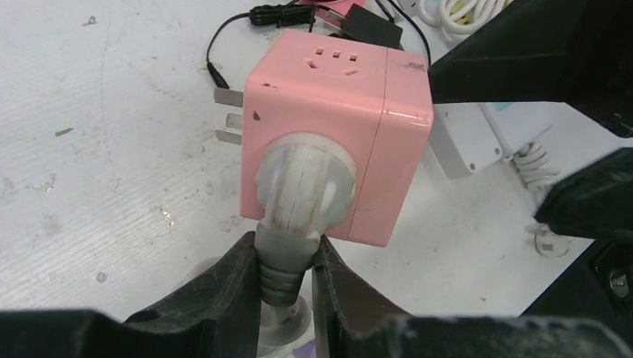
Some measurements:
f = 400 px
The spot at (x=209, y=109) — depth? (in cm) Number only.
32.5
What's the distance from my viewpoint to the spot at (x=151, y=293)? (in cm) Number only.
27.9
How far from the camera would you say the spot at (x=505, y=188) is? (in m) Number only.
0.422
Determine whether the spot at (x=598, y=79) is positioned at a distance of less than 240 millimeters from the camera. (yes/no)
yes
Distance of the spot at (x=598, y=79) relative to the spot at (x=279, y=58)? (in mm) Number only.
148
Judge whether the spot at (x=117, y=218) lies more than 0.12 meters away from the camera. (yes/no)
yes
